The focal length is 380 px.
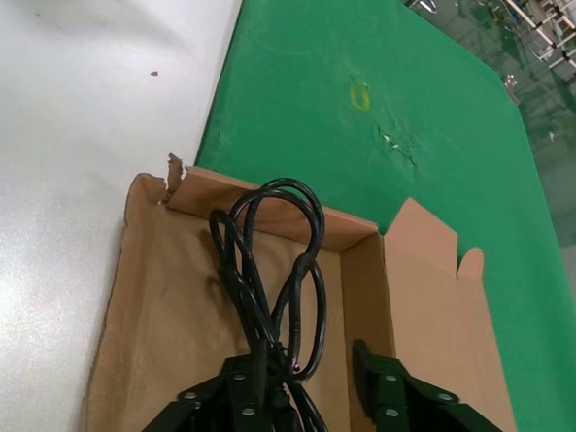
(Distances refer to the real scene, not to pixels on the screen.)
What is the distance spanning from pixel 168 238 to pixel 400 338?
198 millimetres

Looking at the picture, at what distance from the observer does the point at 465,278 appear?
45.6 centimetres

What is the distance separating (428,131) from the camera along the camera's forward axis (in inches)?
21.64

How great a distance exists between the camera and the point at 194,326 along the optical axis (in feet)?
0.88

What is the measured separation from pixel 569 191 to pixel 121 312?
350.3 centimetres

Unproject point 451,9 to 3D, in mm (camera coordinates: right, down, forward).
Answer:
(1359, -1724, 3141)

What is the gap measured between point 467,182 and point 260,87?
0.34 metres

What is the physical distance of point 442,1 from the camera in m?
3.13

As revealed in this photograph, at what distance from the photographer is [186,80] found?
35.9 centimetres

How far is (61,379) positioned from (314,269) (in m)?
0.17

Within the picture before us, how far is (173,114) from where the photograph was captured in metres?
0.34

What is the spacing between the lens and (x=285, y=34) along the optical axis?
0.46 metres

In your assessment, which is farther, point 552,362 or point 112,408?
point 552,362

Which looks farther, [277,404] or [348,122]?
[348,122]

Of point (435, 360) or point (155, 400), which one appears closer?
point (155, 400)

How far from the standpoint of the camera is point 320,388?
0.30 meters

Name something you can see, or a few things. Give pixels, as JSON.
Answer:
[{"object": "cord", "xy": [264, 281]}]

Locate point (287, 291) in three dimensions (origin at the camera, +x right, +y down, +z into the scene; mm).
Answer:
(-1, 55, 276)
